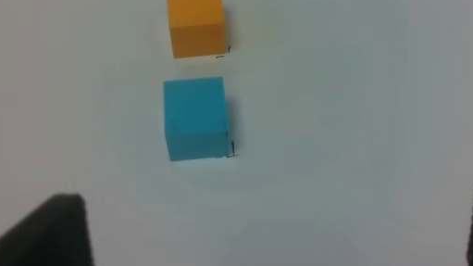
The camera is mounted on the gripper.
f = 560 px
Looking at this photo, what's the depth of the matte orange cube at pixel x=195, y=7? Its depth is about 0.402 meters.
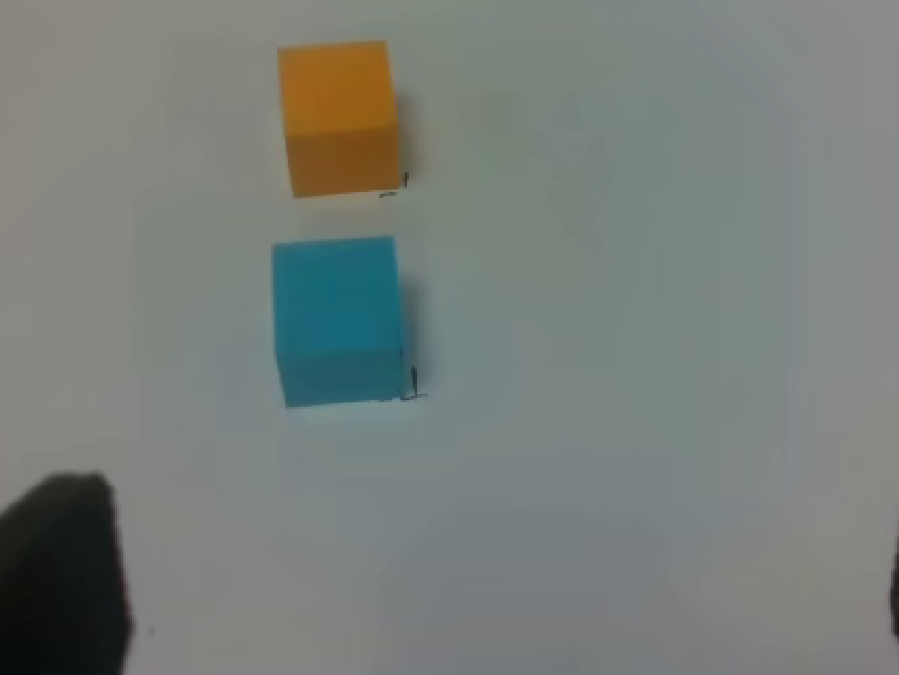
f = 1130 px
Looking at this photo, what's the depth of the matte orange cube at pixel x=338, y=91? Its depth is about 0.403 meters.
